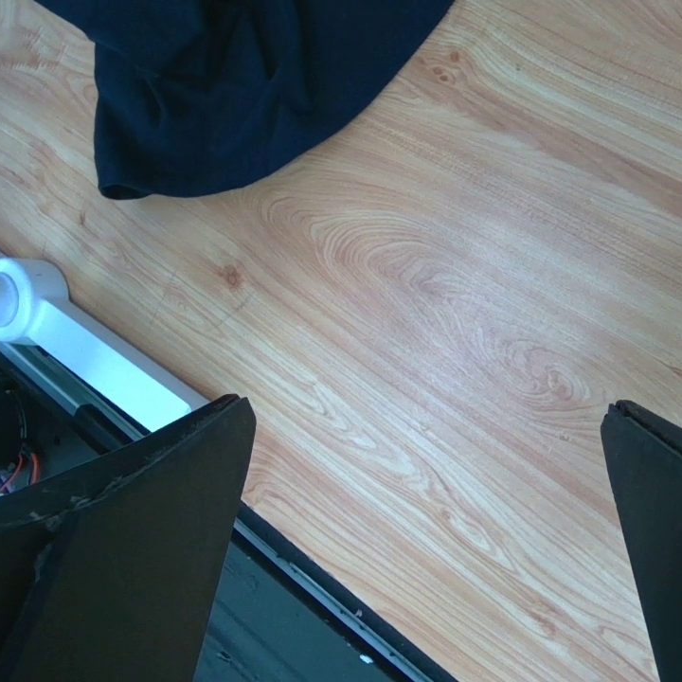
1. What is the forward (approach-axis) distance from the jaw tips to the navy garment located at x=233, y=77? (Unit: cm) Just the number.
24.9
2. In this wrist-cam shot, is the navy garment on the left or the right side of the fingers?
left
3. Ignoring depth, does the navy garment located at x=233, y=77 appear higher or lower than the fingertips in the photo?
higher
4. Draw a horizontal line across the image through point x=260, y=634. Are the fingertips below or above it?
above
